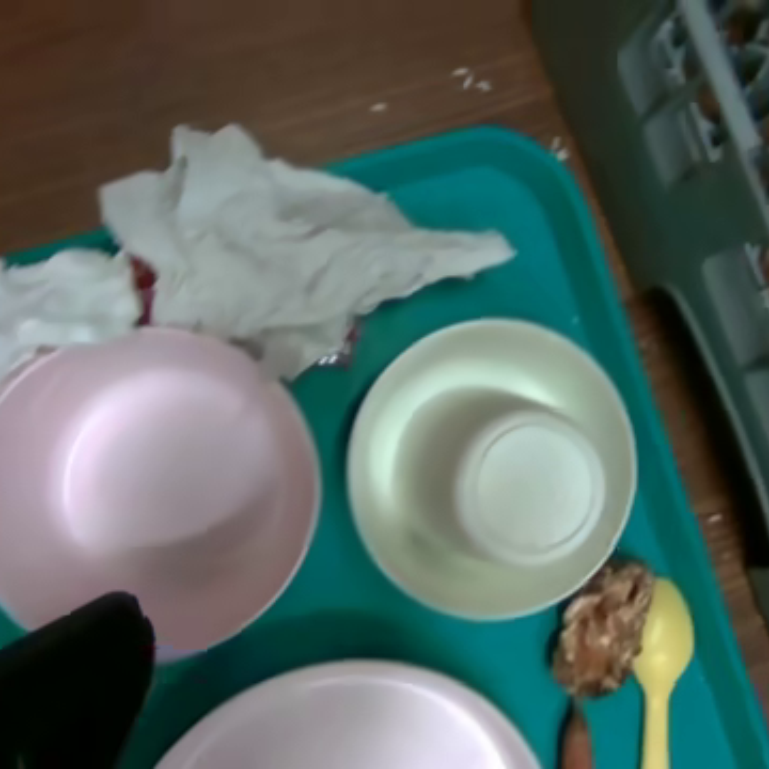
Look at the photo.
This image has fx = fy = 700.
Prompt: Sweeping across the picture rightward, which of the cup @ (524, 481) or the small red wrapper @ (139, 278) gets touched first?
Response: The small red wrapper.

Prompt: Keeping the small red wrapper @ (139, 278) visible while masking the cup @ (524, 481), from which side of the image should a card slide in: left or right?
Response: Right.

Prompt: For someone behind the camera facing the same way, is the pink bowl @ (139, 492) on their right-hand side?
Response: No.

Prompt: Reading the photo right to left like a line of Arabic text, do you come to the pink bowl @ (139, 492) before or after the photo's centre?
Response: After.

